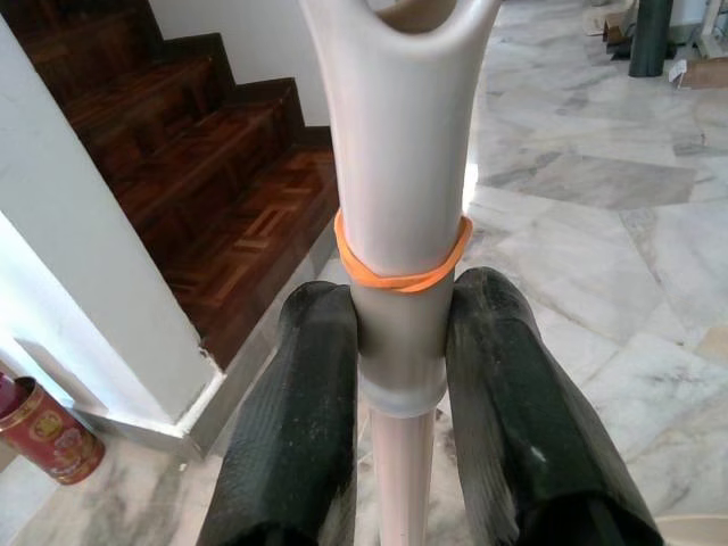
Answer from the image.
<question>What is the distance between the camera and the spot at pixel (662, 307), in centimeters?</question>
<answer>Depth: 105.2 centimeters.</answer>
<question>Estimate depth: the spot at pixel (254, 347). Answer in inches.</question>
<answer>I'd estimate 43.3 inches.</answer>
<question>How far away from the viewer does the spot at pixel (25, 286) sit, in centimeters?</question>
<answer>The spot at pixel (25, 286) sits about 75.5 centimeters away.</answer>
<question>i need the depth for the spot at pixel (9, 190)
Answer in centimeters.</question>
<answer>Approximately 64.5 centimeters.</answer>
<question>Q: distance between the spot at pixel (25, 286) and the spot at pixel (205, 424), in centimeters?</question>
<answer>About 42.6 centimeters, straight-line.</answer>
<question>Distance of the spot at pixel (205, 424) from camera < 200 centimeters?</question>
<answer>Yes</answer>
